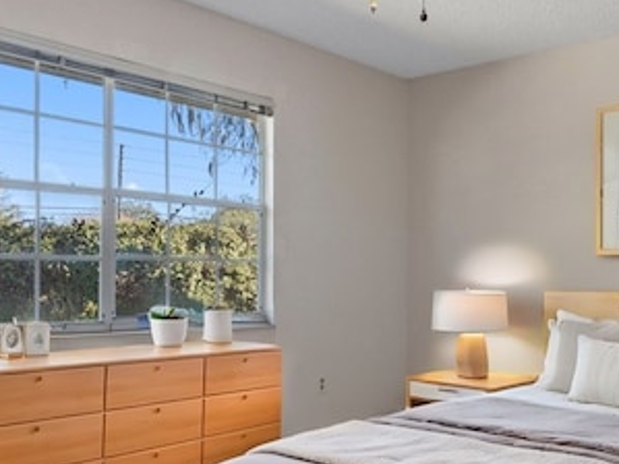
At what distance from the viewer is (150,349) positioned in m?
3.51

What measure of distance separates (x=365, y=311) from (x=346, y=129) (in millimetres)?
1236

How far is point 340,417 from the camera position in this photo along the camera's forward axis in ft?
15.3

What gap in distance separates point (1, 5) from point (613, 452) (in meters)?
3.10

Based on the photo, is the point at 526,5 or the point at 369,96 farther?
the point at 369,96

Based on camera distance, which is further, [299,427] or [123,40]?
[299,427]

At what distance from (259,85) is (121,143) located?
93cm

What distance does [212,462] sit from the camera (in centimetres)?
343

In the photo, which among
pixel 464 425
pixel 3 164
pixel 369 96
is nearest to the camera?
pixel 464 425

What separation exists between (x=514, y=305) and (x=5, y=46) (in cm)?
315

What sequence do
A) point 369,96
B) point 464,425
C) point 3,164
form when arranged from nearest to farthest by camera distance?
1. point 464,425
2. point 3,164
3. point 369,96

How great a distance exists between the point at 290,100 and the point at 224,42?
0.55 m

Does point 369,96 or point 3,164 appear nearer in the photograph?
point 3,164

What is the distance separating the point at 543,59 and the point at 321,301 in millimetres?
2099

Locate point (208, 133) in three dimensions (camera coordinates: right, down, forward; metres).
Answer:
(-0.55, -0.55, 4.19)

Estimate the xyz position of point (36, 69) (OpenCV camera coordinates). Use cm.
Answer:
(-123, -74, 355)

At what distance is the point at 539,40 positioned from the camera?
425 centimetres

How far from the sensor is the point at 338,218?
476cm

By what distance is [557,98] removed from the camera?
4383 millimetres

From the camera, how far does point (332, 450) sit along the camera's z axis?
2418 millimetres

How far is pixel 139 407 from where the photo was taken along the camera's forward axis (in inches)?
125

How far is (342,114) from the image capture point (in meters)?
4.83

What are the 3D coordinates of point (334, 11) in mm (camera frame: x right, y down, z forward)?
(149, -1195, 3962)
